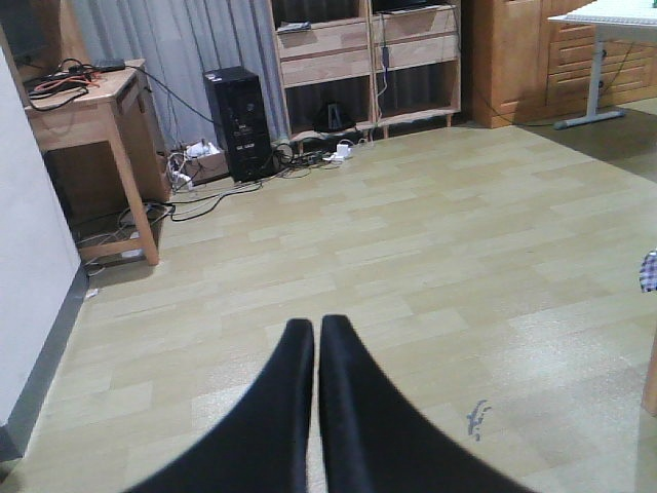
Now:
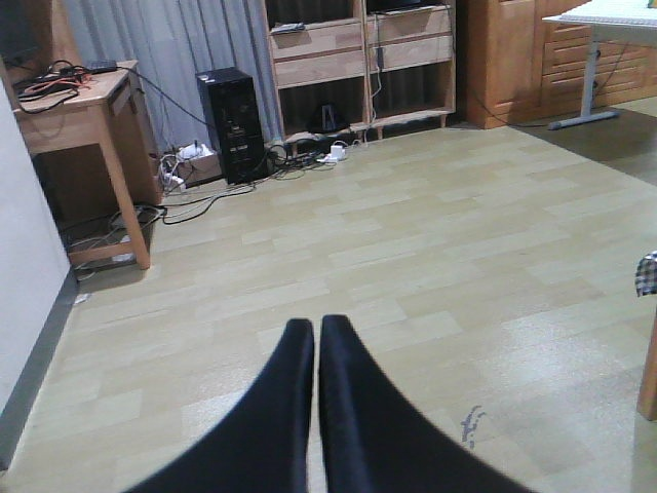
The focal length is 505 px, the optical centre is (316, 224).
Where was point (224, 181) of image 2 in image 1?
[231, 179]
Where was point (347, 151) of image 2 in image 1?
[353, 150]
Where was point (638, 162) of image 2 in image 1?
[644, 162]
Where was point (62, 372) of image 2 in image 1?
[73, 365]
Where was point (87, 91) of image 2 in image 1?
[96, 90]
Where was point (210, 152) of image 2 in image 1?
[217, 150]
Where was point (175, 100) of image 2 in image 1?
[182, 98]
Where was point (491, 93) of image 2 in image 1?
[496, 93]
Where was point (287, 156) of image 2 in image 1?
[294, 155]
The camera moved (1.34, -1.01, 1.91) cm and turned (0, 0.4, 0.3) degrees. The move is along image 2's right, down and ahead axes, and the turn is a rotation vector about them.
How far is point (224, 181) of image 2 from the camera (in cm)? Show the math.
In image 1: (231, 179)
Lens distortion: small
Corrected for the turn = (231, 179) rotated by (0, -0.4, -0.3) degrees = (227, 179)
Disparity in x = 227 − 224 = 3 px, too small to triangulate
Estimated depth ≈ 306.7 cm
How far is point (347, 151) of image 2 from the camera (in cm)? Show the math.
In image 1: (353, 150)
Lens distortion: small
Corrected for the turn = (353, 150) rotated by (0, -0.4, -0.3) degrees = (349, 150)
Disparity in x = 349 − 347 = 2 px, too small to triangulate
Estimated depth ≈ 329.6 cm
